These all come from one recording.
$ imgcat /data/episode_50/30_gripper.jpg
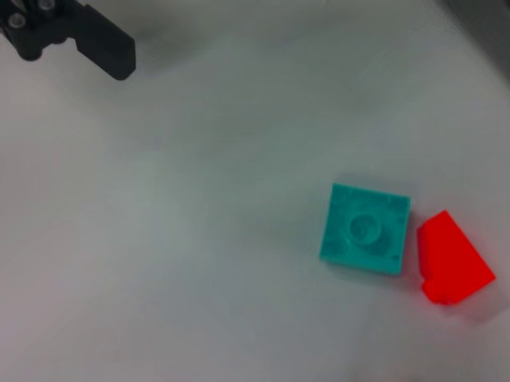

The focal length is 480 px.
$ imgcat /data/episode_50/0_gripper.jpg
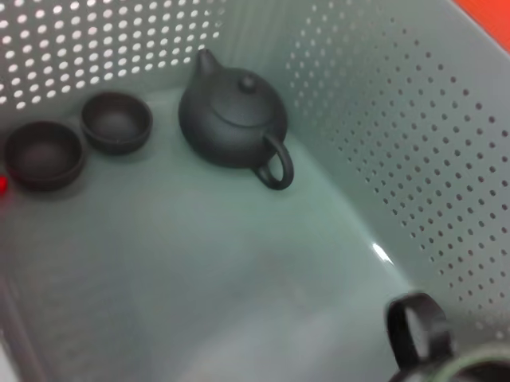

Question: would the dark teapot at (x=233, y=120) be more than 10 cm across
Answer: No.

